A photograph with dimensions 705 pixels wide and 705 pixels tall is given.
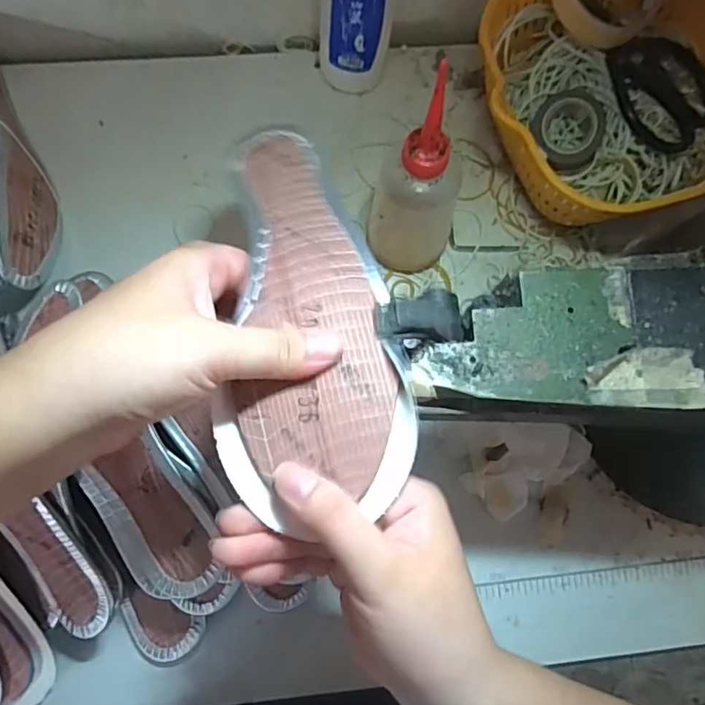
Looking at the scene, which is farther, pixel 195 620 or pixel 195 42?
pixel 195 42

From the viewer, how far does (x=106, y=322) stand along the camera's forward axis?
198 millimetres

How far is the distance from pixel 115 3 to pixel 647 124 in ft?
1.372

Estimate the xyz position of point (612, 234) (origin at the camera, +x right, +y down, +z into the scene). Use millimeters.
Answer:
(212, -94, 468)

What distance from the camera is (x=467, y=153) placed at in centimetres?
49.4

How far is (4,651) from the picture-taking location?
0.351 metres

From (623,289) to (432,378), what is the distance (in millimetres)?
104

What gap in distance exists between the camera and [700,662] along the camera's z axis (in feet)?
3.500

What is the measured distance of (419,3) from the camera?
0.482 m

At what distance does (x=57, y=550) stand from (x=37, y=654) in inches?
3.23

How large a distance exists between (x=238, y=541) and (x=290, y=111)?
15.29 inches

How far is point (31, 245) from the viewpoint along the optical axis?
0.400 meters

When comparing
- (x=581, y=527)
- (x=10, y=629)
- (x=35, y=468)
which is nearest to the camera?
(x=35, y=468)

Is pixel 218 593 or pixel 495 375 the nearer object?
pixel 495 375

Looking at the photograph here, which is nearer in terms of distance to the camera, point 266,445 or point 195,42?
point 266,445

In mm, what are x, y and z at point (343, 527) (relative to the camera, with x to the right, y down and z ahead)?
(-4, 71, 218)

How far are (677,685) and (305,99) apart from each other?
1264 millimetres

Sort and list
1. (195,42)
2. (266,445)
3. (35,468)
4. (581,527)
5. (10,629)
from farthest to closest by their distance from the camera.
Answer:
(195,42) > (581,527) > (10,629) > (266,445) > (35,468)

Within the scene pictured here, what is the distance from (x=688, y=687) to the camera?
1.063 meters

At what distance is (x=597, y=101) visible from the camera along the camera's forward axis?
1.462ft

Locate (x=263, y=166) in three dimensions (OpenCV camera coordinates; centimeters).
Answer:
(-5.0, -10.2, 32.3)

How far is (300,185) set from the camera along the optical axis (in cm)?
30.9

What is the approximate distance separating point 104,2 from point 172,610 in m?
0.458
